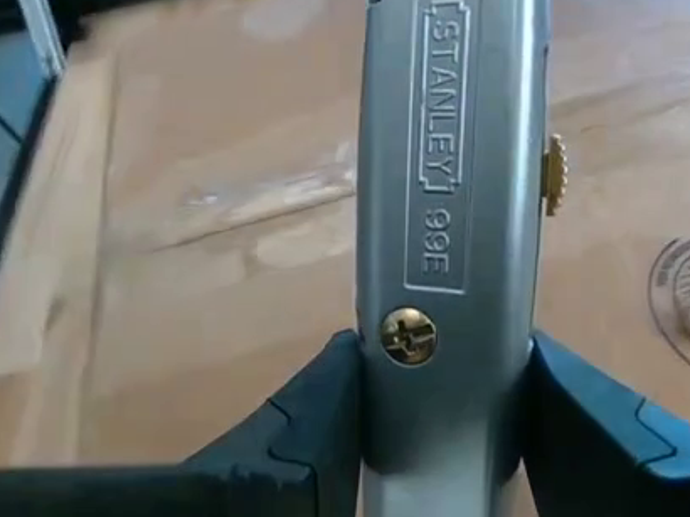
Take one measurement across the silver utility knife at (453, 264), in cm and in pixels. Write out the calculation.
Real size ≈ 2.9 cm
Opposite edges: (357, 264), (537, 264)
Size in the image = 537 − 357 = 180 px
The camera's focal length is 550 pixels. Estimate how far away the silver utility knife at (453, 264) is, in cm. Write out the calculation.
Depth = focal length × real size / size in the image = 550 × 2.9 / 180 = 8.9 cm
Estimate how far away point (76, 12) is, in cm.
63.4
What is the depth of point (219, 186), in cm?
44.8
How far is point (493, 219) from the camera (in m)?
0.083
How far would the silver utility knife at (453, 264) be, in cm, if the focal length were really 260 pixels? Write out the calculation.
Depth = focal length × real size / size in the image = 260 × 2.9 / 180 = 4.2 cm
